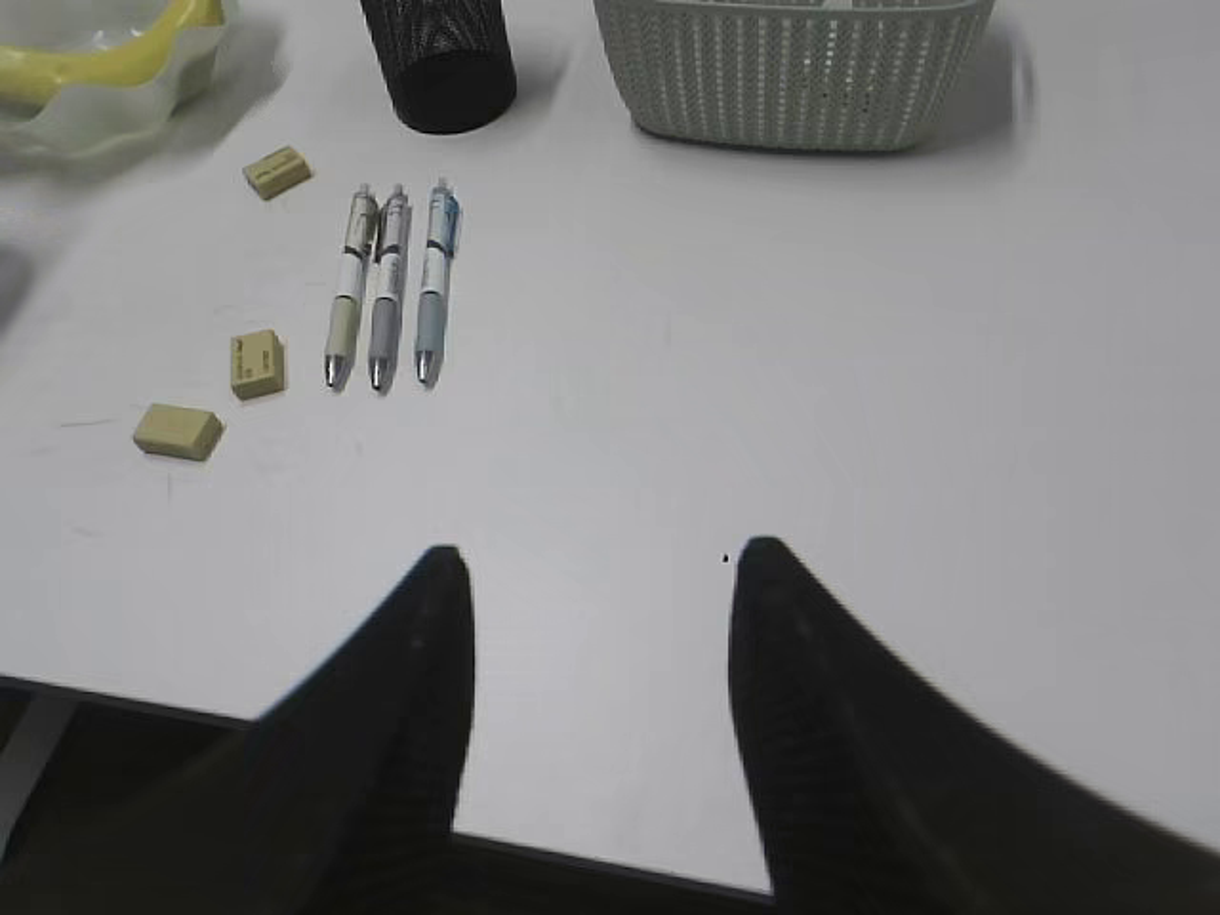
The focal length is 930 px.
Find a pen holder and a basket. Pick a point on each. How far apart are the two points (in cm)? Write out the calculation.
Pen holder: at (441, 65), depth ≈ 52.4 cm
Basket: at (792, 86), depth ≈ 46.8 cm
Difference in the image plane ≈ 18.8 cm
Depth difference = 52.4 - 46.8 = 5.6 cm
Straight-line distance = √(difference in the image plane² + depth difference²) = √(18.8² + 5.6²) = 19.6 cm
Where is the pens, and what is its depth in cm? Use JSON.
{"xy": [391, 286], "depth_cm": 46.6}
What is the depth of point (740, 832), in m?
0.307
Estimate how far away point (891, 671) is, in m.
0.088
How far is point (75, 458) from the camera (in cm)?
42.7
